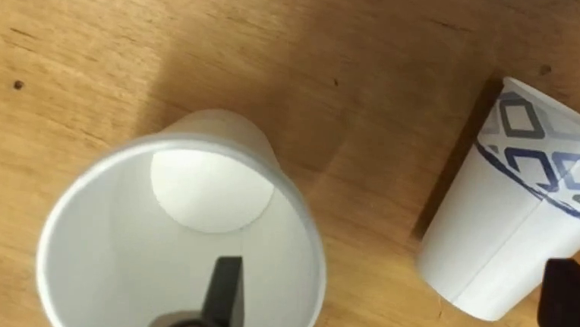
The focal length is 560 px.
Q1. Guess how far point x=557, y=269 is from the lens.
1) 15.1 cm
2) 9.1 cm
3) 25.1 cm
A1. 1

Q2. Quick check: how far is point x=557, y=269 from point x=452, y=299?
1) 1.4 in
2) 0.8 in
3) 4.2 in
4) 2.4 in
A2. 3

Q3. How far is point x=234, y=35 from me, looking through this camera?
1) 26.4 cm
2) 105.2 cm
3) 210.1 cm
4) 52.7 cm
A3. 1

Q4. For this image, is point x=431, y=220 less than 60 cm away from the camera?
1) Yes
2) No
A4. 1

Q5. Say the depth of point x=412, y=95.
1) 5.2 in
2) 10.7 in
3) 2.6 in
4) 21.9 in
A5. 2

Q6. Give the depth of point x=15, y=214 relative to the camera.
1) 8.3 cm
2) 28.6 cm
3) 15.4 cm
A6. 2

